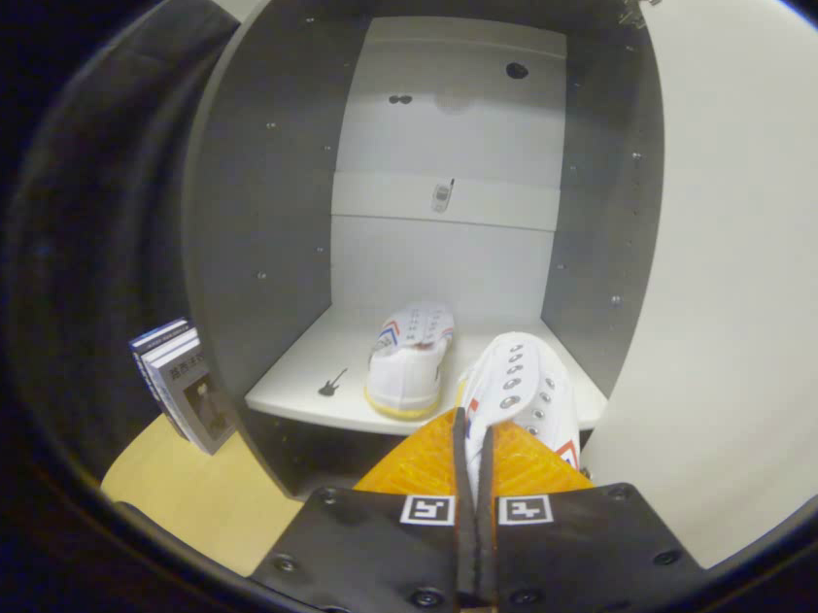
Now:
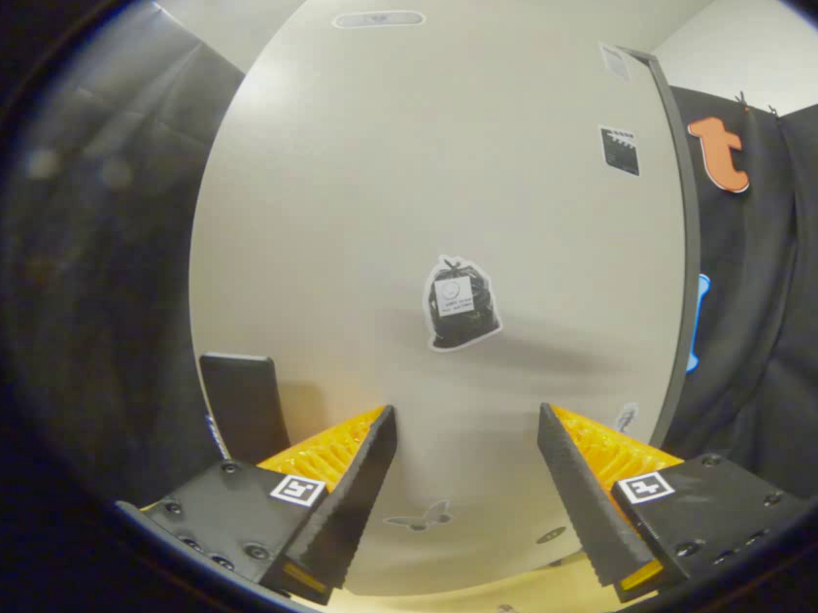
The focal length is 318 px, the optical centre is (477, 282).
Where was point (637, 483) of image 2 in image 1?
on the gripper
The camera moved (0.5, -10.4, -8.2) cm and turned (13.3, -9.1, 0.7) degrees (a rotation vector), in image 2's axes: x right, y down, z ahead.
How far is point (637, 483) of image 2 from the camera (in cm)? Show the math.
Same point in image 1: it moves with the camera, so can't triangulate
Depth ≈ 6.4 cm
